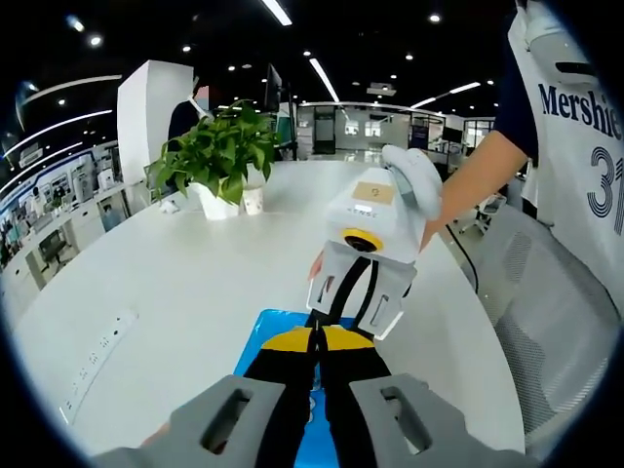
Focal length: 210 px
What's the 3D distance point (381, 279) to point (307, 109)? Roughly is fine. 623 centimetres
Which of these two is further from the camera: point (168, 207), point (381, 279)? point (168, 207)
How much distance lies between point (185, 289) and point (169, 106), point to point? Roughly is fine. 325 centimetres
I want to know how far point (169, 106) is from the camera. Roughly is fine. 201 centimetres
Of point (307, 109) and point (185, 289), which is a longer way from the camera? point (307, 109)
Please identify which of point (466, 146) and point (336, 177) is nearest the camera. point (336, 177)
